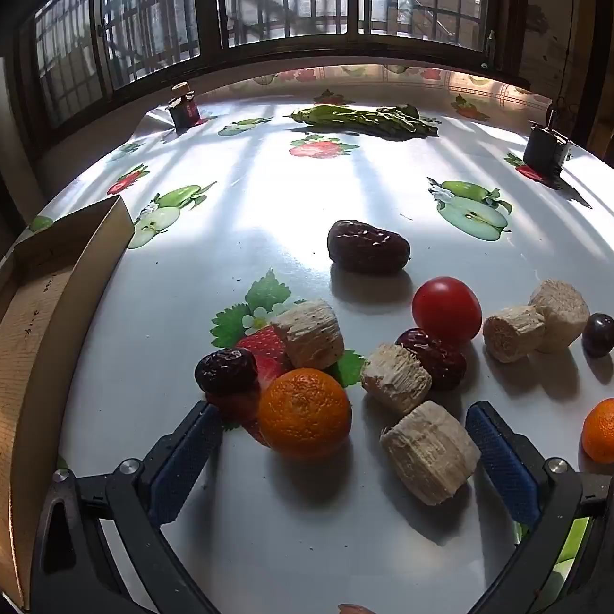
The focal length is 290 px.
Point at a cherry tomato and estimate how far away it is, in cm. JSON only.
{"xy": [446, 308], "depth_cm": 11.5}
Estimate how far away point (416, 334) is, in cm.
11.3
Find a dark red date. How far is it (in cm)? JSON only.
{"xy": [443, 363], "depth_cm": 10.5}
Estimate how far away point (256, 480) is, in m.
0.096
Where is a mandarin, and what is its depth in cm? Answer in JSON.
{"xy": [304, 410], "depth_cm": 8.8}
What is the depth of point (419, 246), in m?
0.172
